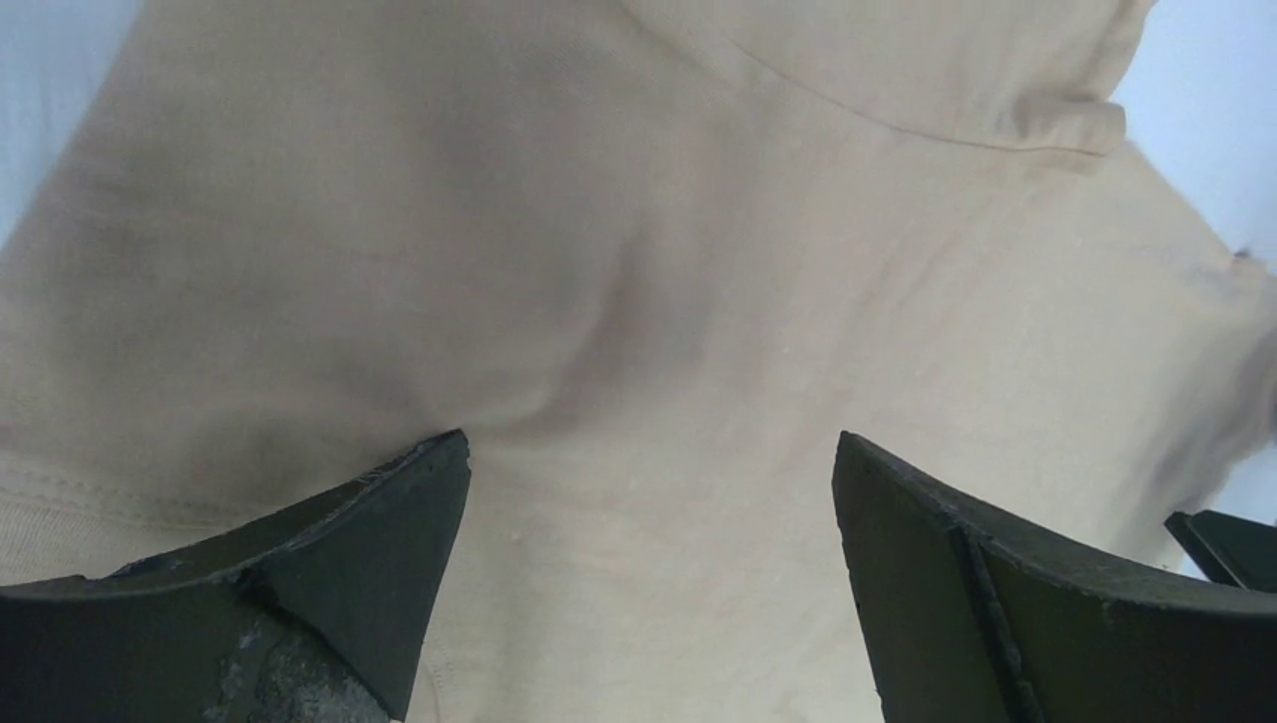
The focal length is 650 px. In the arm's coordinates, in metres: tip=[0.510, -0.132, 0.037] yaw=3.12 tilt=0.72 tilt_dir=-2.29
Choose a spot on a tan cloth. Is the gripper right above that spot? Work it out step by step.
Tan cloth: at (658, 237)
Spot straight below the gripper: (602, 408)
Gap right in the image ≈ 0.015 m
Gap up in the image ≈ 0.043 m
Image right, in the arm's axes = (cos(yaw), sin(yaw)) = (cos(3.12), sin(3.12)) = (-1.000, 0.022)
Image up, in the arm's axes = (-sin(yaw), cos(yaw)) = (-0.022, -1.000)
Move = gap right × image right + gap up × image up = 0.015 × (-1.000, 0.022) + 0.043 × (-0.022, -1.000) = (-0.016, -0.043) m
Goal = tip + move = (0.510, -0.132) + (-0.016, -0.043) = (0.494, -0.175) m
Length of the move = √((-0.016)² + (-0.043)²) = 0.046 m
Lined up (within 0.02 m)? 0.046 ≥ 0.02, so no
